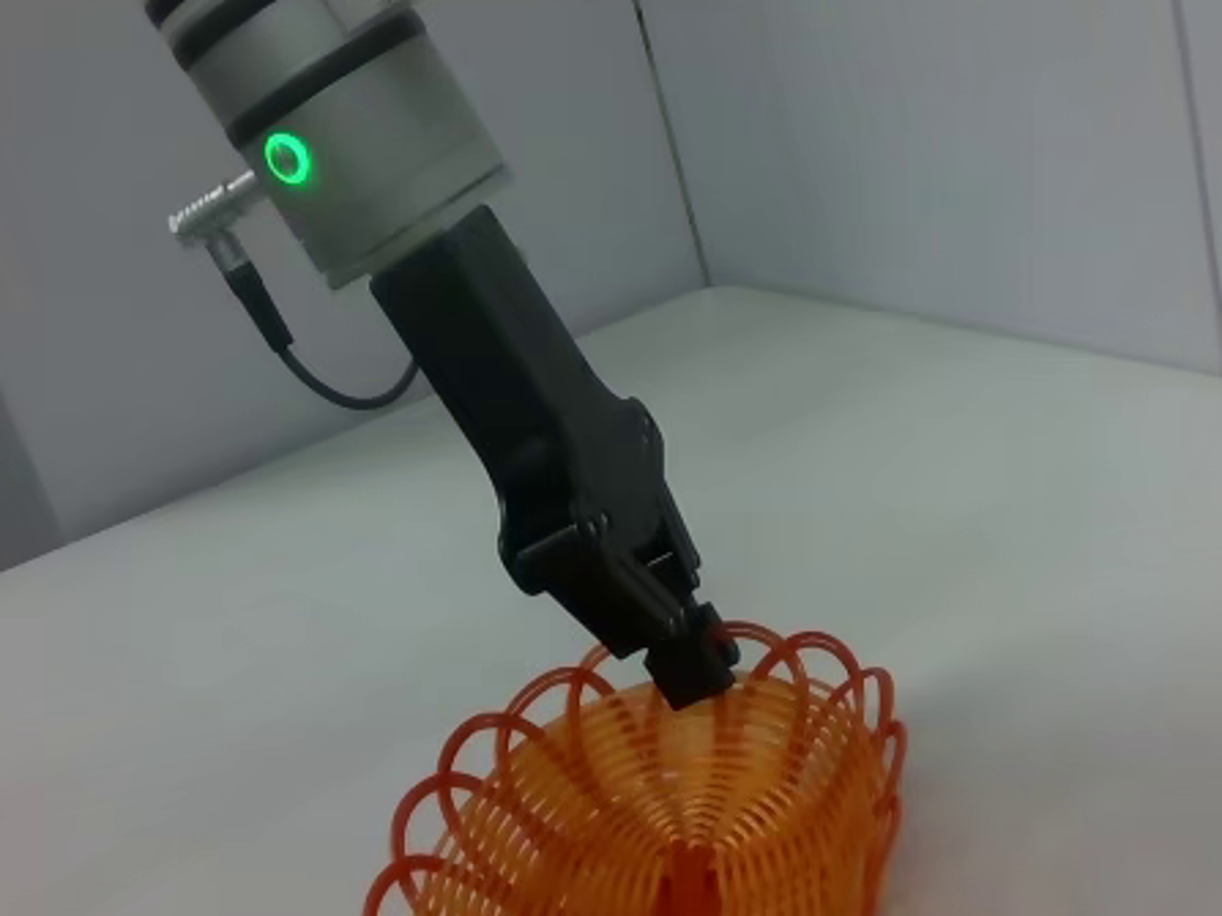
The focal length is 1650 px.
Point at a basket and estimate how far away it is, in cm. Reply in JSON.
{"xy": [643, 900], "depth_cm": 43.0}
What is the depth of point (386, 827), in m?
0.52
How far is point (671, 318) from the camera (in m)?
0.99
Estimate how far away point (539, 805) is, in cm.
46.0
